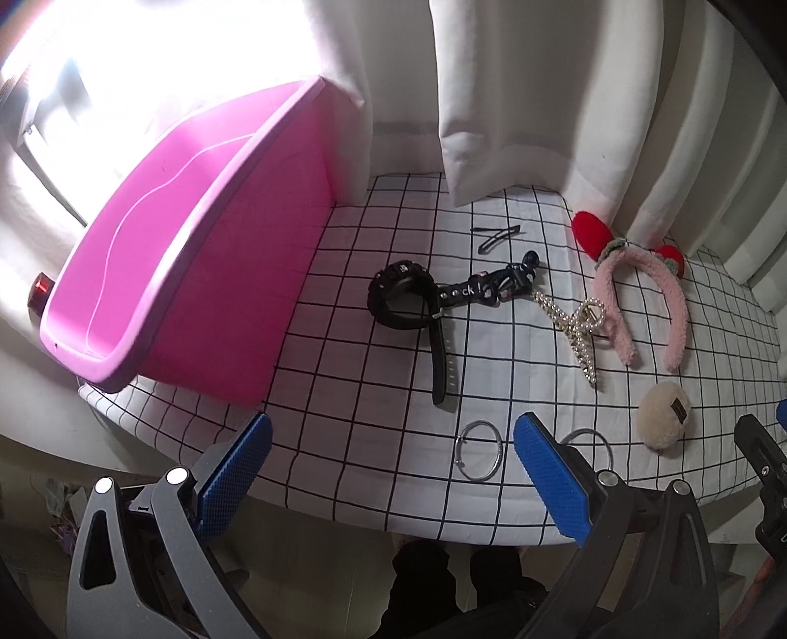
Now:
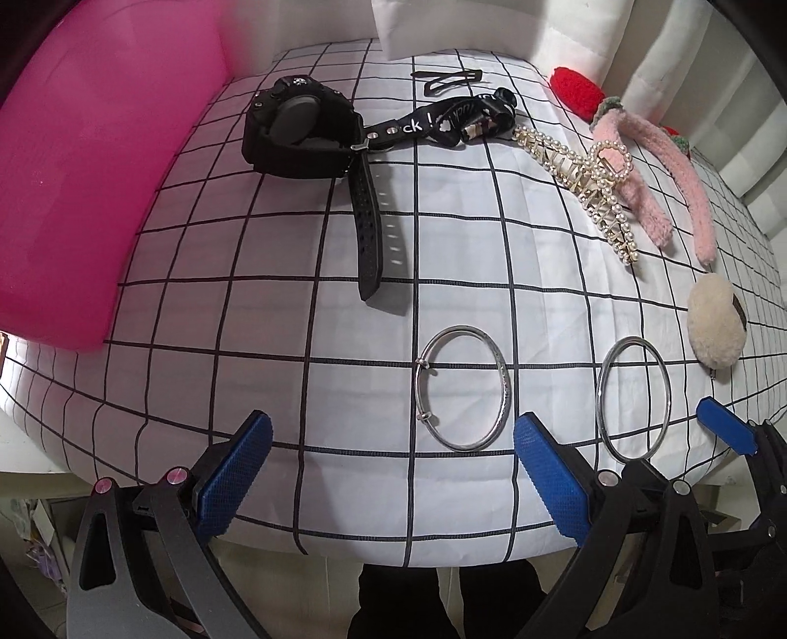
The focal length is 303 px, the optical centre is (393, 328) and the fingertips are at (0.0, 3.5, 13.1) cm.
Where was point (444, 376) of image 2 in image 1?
[470, 444]
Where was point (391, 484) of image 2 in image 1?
[437, 493]
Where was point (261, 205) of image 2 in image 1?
[376, 338]
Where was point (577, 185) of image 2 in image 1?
[567, 329]
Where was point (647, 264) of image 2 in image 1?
[611, 379]
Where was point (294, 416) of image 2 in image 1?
[393, 457]
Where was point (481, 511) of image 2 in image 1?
[480, 511]
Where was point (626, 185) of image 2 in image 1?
[607, 322]
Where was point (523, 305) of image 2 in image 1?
[515, 410]
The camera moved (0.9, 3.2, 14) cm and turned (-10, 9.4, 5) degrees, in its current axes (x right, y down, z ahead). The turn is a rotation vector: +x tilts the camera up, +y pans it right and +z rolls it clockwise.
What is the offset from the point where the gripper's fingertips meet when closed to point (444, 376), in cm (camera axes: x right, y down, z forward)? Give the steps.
Match in image 1: (470, 444)
Lens distortion: too large to triangulate
Estimated depth ≈ 12.9 cm
Right of the camera = (x - centre x) × depth / focal length = (444 - 393) × 12.9 / 303 = 2.2 cm
Down from the camera = (y - centre y) × depth / focal length = (376 - 328) × 12.9 / 303 = 2.0 cm
Offset = (right, down, depth) - fingertips = (2.2, 2.0, 12.9) - (0.0, 3.5, 13.1) = (2.2, -1.5, -0.2) cm
Is that point where the fingertips would close? maybe
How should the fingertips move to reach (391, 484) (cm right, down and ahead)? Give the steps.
Match in image 1: (437, 493)
Lens distortion: too large to triangulate
Estimated depth ≈ 11.5 cm
Right of the camera ≈ -0.1 cm
Down from the camera ≈ 6.5 cm
Offset = (right, down, depth) - fingertips = (-0.1, 6.5, 11.5) - (0.0, 3.5, 13.1) = (-0.1, 3.0, -1.6) cm
Is that point where the fingertips would close? no
